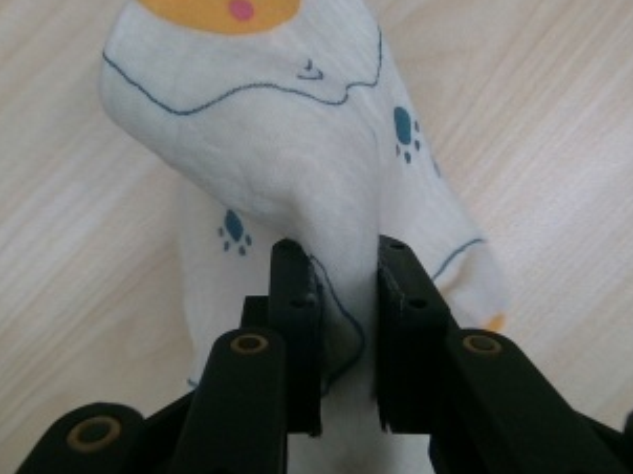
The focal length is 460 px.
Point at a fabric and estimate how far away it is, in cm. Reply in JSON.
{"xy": [277, 158], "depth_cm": 9.2}
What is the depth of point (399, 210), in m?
0.145
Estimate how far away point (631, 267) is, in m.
0.167
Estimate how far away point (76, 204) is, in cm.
16.4
